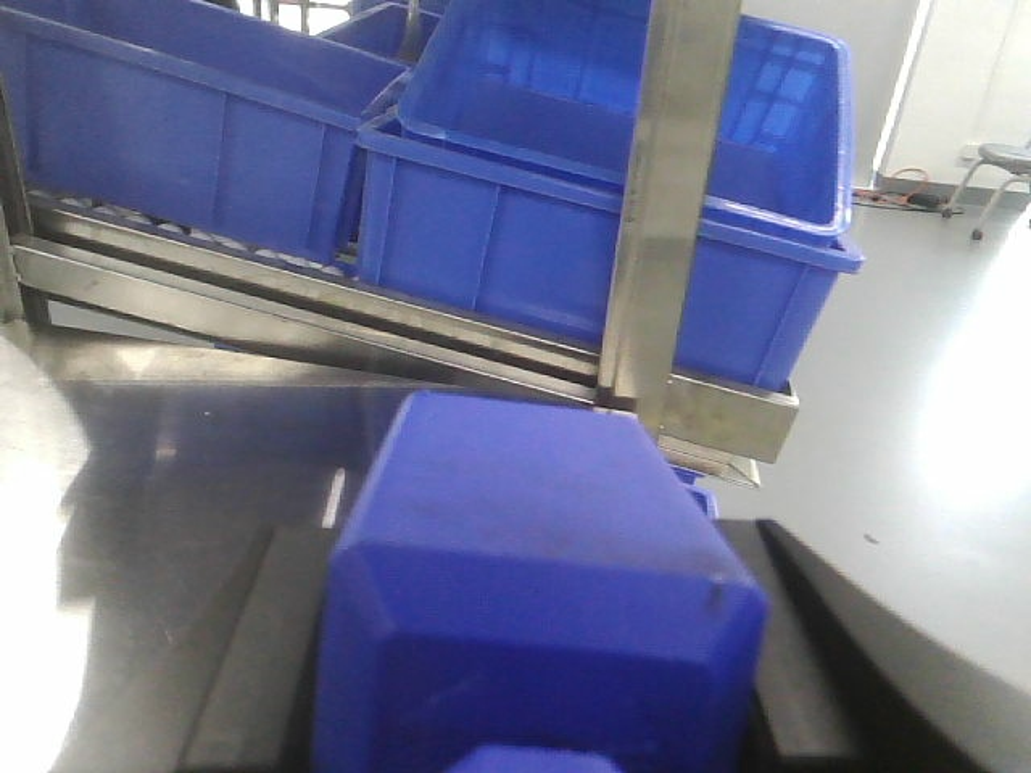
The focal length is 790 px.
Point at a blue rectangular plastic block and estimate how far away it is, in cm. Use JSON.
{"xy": [535, 588], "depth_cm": 7.5}
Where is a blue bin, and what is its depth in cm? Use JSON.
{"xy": [492, 237], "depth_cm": 74.5}
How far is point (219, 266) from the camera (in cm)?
76.7
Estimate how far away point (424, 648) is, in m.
0.072
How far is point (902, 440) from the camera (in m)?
2.195
